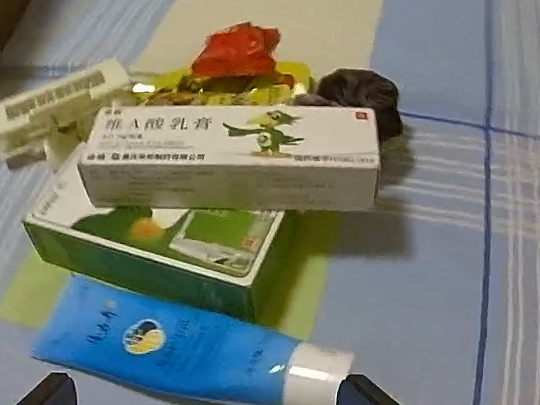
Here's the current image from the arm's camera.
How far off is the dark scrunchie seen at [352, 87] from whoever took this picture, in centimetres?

30.7cm

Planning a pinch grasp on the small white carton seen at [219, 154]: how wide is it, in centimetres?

4.6cm

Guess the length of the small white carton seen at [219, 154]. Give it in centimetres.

12.6cm

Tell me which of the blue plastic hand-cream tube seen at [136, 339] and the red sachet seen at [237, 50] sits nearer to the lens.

the blue plastic hand-cream tube

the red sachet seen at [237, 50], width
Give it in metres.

0.042m

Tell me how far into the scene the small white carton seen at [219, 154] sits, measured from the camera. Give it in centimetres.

25.3cm

